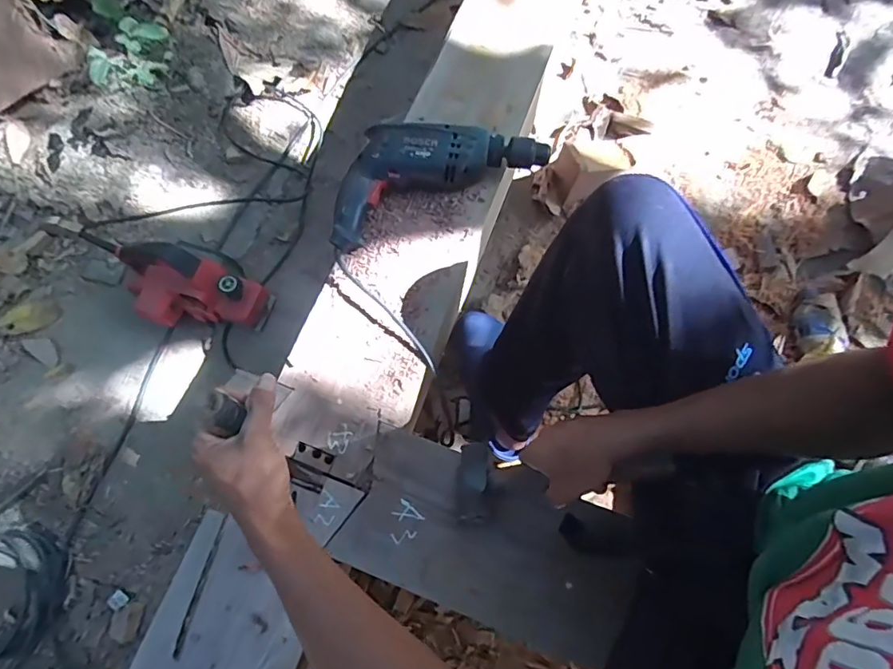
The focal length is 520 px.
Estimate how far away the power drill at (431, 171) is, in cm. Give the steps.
Opposite edges: (331, 243), (550, 146)
Physical span ≈ 32.7 cm
Apparent span = √((550 − 331)² + (243 − 146)²) = 240 px
Distance = focal length × physical span / apparent span = 520 × 32.7 / 240 = 70.8 cm
